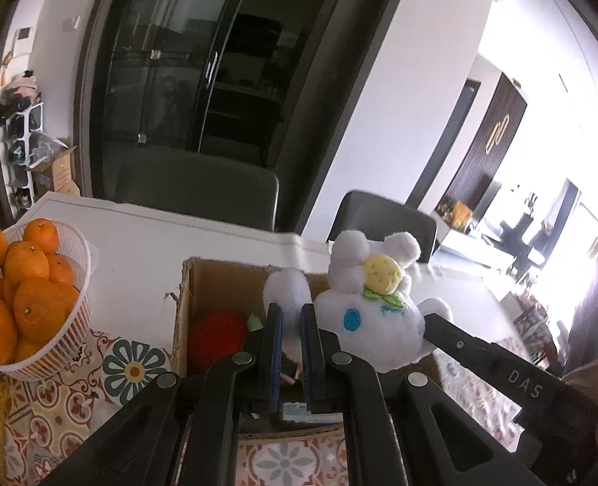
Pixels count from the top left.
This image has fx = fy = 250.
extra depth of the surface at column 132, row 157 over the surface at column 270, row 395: 357 mm
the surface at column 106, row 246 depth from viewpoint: 346 mm
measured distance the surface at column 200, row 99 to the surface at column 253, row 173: 949 mm
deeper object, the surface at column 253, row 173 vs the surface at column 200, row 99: the surface at column 200, row 99
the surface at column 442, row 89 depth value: 1066 mm
